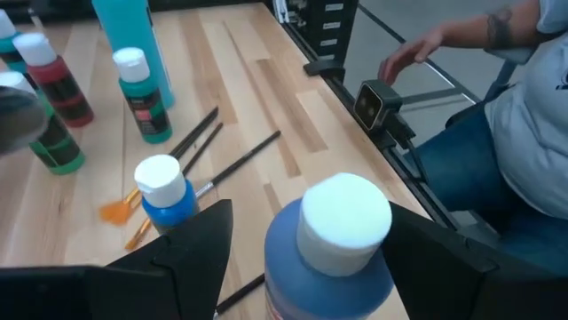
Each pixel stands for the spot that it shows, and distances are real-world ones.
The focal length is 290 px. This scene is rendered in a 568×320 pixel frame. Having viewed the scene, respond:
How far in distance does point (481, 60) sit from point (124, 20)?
2577 millimetres

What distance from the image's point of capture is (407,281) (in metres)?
0.085

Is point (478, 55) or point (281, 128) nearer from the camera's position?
point (281, 128)

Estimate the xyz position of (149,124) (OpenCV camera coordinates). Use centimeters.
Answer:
(-14.5, -4.1, 30.5)

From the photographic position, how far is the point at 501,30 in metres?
0.646

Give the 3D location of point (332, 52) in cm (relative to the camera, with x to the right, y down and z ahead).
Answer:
(12.4, -29.5, 76.5)

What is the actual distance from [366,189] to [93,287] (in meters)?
0.083

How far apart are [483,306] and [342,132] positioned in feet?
0.995

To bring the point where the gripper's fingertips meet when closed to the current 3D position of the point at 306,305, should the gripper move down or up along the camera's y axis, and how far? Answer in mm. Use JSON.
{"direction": "down", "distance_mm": 32}

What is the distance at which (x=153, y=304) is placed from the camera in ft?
0.167

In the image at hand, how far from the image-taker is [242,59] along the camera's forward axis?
45.8 cm

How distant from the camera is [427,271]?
7.5 centimetres

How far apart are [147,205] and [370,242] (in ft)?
0.500

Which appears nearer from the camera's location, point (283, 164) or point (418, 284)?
point (418, 284)

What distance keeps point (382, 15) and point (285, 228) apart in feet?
10.069

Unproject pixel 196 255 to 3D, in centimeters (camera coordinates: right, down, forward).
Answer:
(-2.2, 2.2, 6.9)

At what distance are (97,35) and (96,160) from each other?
0.309 metres

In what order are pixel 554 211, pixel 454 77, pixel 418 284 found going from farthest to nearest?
pixel 454 77 > pixel 554 211 > pixel 418 284

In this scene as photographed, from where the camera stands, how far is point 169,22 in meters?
0.535

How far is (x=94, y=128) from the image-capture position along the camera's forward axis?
1.111 ft

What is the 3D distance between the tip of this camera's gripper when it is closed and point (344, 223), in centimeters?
2.0

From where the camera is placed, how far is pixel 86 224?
25.6cm

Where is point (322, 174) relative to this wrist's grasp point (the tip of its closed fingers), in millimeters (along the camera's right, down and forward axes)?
(29, -6, 197)

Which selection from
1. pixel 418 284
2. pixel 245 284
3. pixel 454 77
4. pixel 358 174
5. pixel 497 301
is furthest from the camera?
pixel 454 77

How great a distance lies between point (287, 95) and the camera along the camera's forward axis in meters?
0.397

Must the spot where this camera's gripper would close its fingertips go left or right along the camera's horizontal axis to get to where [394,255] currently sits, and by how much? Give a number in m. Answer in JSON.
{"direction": "right", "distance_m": 0.025}

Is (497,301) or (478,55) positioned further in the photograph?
(478,55)
